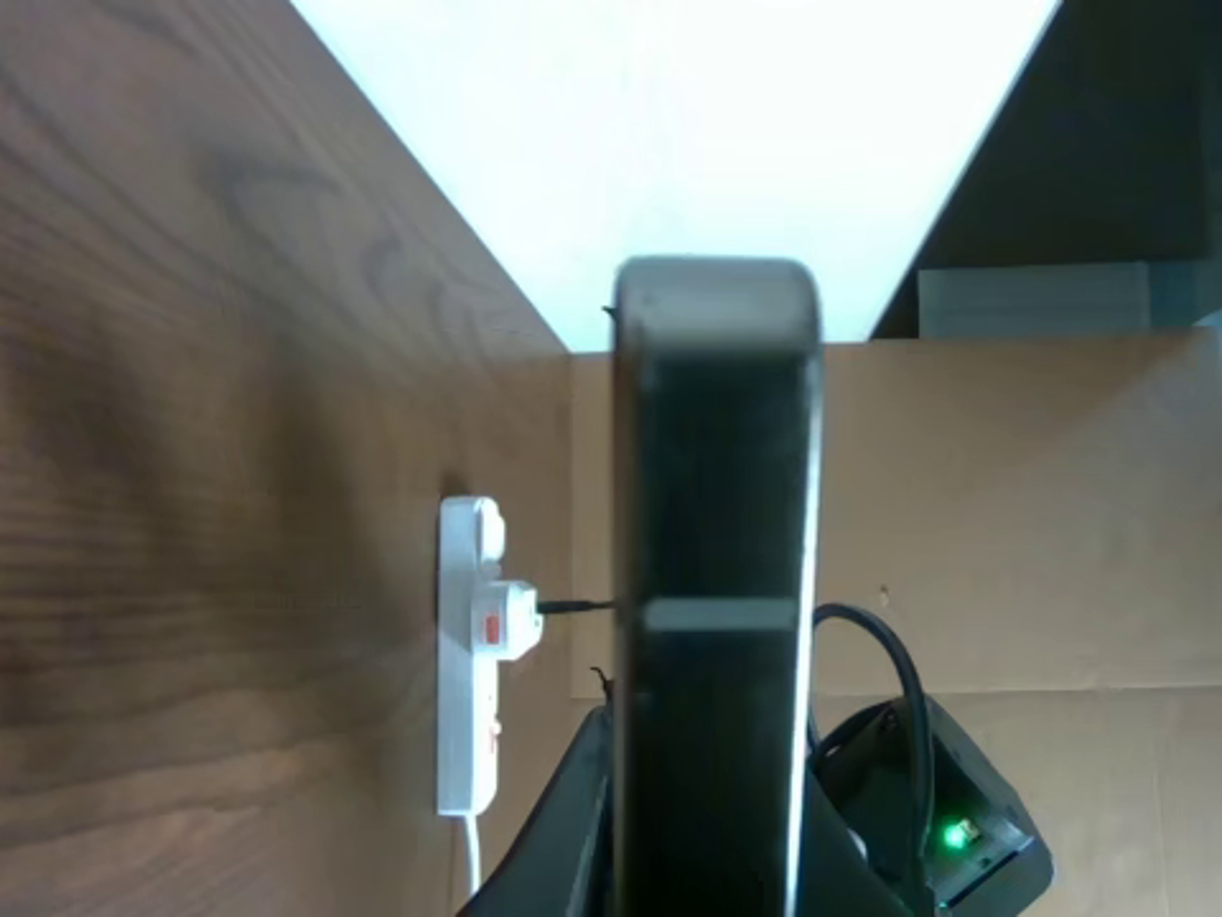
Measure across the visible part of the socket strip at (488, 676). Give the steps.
True span ~ 20.3 cm
Edges: (488, 497), (488, 803)
Span in the image = 803 - 497 = 306 px
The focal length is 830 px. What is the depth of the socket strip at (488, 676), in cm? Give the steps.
Depth = focal length * true span / span in the image = 830 * 20.3 / 306 = 55.1 cm
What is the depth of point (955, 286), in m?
1.001
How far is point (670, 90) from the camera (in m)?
0.458
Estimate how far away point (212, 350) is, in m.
0.311
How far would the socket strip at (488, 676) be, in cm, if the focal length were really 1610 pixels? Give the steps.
Depth = focal length * true span / span in the image = 1610 * 20.3 / 306 = 106.8 cm
